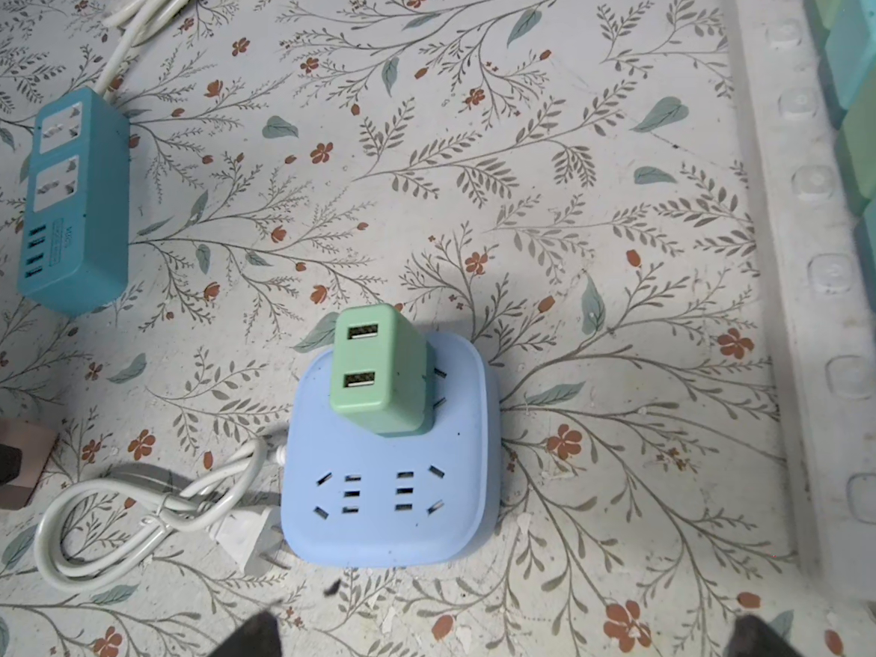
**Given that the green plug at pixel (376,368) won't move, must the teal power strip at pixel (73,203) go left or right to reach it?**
Right.

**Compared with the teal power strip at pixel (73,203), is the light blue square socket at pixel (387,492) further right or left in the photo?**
Right.

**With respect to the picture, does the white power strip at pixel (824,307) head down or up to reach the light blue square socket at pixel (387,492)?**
Down.

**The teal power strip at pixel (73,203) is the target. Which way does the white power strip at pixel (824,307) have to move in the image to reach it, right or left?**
Left.

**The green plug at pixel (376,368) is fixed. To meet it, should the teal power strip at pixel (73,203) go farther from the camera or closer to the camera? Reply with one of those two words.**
Closer.

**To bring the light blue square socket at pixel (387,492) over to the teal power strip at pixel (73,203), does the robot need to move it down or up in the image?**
Up.

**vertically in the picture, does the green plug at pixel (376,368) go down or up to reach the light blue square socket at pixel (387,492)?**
Down.

